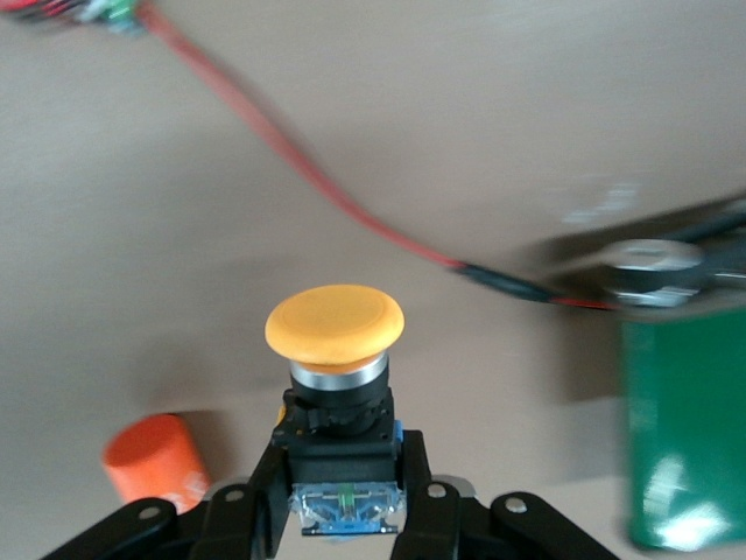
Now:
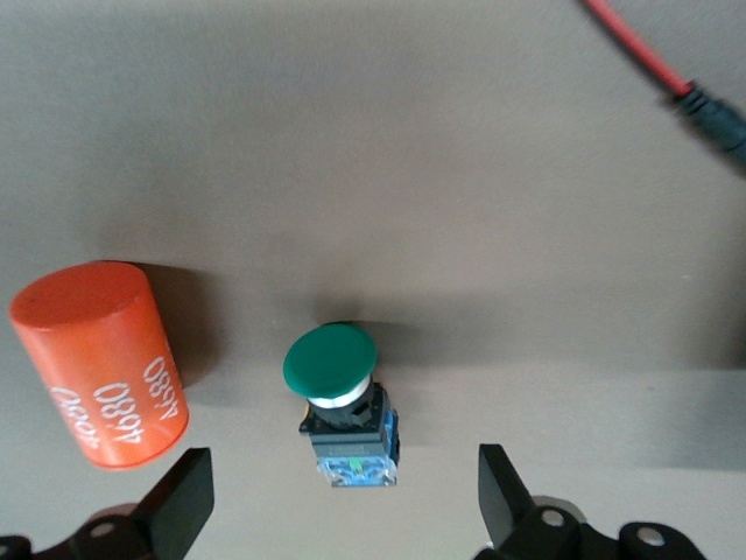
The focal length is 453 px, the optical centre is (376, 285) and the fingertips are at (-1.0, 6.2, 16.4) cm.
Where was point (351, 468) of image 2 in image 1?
[338, 503]
